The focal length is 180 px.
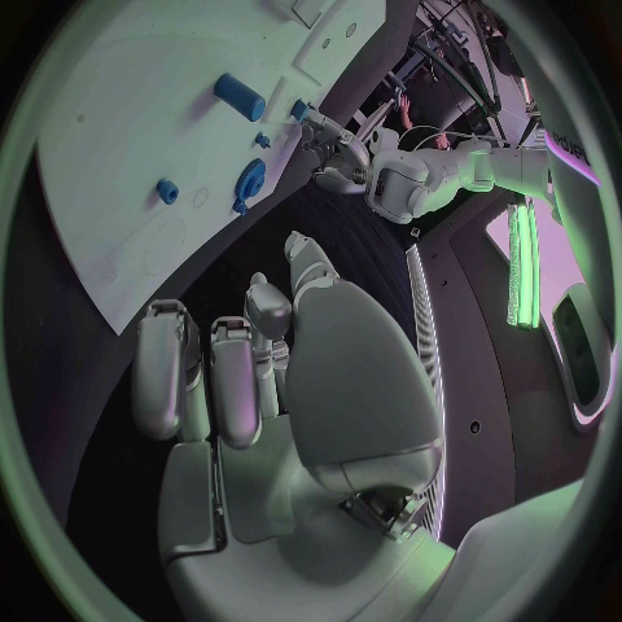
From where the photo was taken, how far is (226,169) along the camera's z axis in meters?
0.17

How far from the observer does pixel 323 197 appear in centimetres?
137.0

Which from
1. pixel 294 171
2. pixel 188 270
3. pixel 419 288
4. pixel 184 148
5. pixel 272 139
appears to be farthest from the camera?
pixel 419 288

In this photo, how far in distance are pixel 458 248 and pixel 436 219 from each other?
81.4cm

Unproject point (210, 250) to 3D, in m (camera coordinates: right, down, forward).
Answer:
(-0.190, -0.095, 0.308)

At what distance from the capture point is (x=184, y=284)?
10.83 inches

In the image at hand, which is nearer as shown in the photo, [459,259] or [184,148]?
[184,148]

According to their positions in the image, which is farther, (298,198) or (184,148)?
(298,198)

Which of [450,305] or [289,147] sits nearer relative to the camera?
[289,147]

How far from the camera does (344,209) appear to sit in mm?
1573

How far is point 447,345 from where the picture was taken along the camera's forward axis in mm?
1270

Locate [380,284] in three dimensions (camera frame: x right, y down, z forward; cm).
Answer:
(66.1, -18.7, 147.2)

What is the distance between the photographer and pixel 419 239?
2.46m

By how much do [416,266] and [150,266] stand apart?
274.6 cm

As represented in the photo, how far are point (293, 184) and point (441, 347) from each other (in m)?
1.63

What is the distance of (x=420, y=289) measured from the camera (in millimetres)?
1907

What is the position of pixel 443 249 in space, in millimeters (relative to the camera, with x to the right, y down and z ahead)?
(1873, -667, 1887)

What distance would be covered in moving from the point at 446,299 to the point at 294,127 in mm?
1988

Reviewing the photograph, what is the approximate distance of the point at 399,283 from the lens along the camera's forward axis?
184.7 centimetres

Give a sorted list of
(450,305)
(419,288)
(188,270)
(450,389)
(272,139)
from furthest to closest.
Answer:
(419,288) → (450,305) → (450,389) → (188,270) → (272,139)

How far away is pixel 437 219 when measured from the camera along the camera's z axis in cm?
223.1

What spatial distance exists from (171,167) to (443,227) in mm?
3130

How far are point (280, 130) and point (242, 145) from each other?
8.3 centimetres
